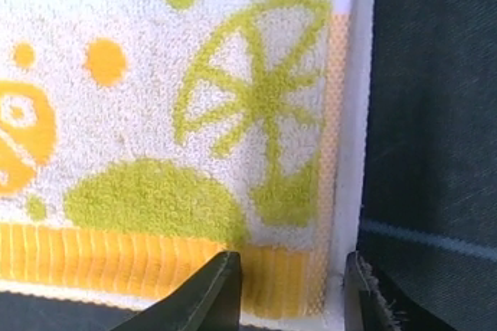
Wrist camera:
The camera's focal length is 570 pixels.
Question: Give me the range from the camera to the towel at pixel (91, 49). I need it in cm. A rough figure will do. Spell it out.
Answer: Fourteen centimetres

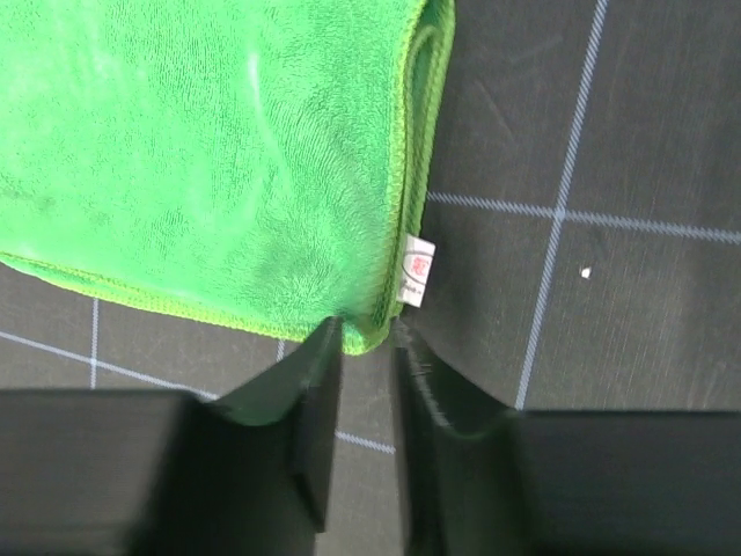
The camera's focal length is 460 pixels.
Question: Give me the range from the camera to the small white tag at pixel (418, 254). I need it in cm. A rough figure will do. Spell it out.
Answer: Seventeen centimetres

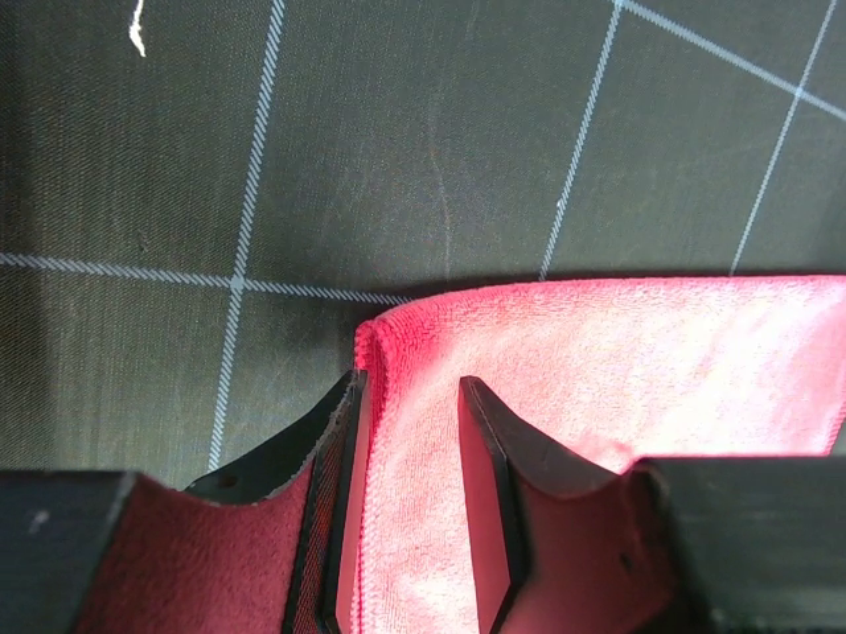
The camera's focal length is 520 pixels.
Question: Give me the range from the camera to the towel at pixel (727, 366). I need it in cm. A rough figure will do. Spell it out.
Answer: Twenty-four centimetres

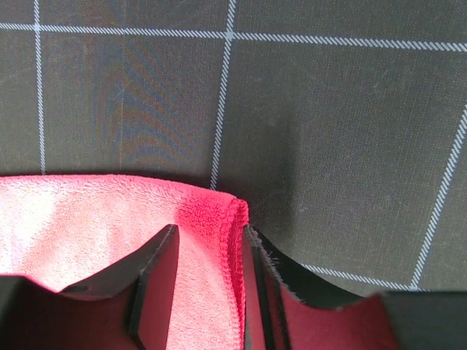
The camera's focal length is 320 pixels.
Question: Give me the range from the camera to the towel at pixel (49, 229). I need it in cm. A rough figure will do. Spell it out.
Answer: Nineteen centimetres

